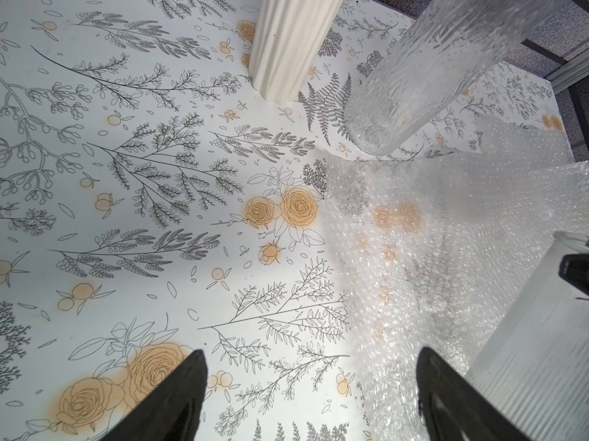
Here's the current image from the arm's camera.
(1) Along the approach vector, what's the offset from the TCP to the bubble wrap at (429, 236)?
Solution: about 208mm
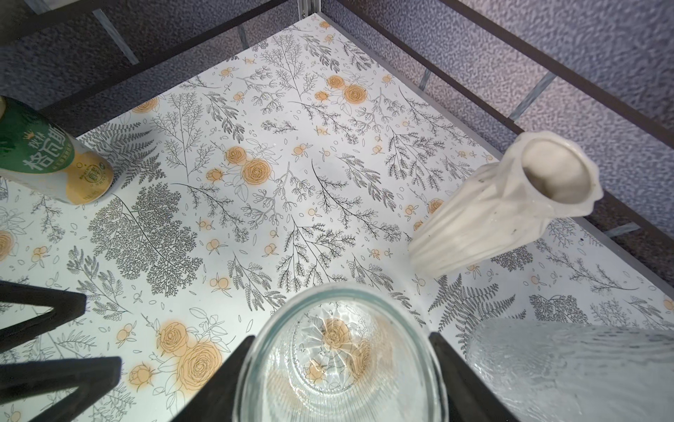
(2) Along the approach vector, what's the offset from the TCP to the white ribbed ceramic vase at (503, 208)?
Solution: about 74mm
